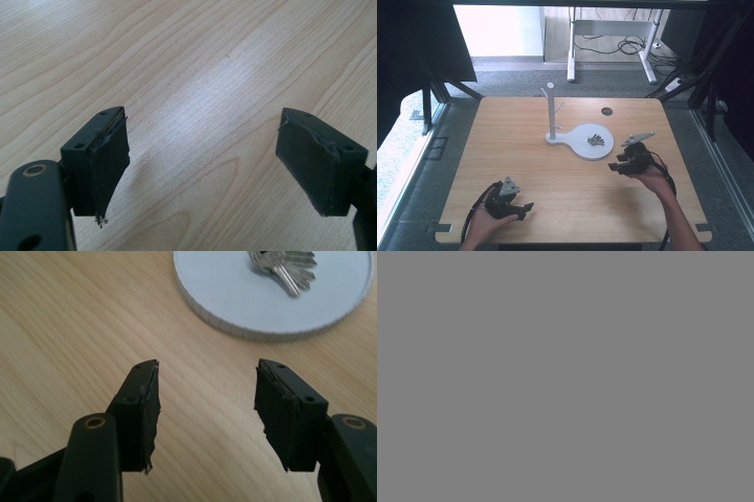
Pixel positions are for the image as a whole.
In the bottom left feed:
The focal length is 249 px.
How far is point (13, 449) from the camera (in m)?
0.180
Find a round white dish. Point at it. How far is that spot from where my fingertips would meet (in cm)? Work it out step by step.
Where the fingertips would meet: pixel (206, 379), depth ≈ 11.2 cm
Round white dish: pixel (214, 280), depth ≈ 20.9 cm
Forward = object depth - fingertip depth = 20.9 - 11.2 = 9.7 cm
Right of the fingertips ≈ 1.4 cm
Down from the fingertips ≈ -7.8 cm
Distance = √(forward² + right² + down²) = √(9.7² + 1.4² + (-7.8)²) = 12.5 cm
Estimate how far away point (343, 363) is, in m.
0.187
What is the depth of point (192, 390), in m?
0.187
